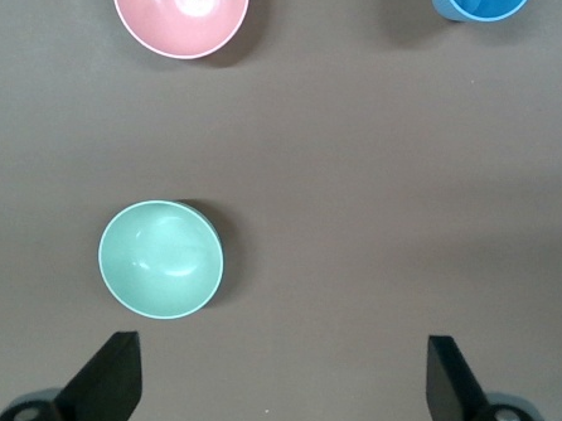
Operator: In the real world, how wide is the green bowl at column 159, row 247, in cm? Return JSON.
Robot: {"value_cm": 13.3}
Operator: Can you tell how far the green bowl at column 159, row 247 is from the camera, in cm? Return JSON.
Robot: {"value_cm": 57.0}
